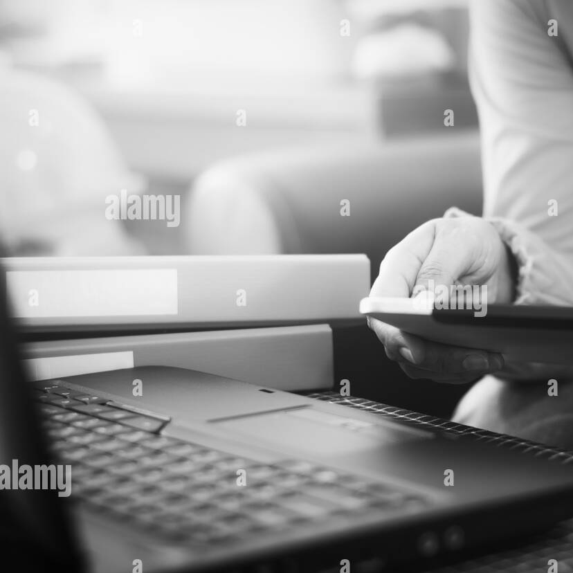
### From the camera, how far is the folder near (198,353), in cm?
About 85.7 cm

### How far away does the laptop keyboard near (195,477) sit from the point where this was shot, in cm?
About 60.3 cm

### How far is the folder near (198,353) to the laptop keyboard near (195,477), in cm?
About 26.5 cm

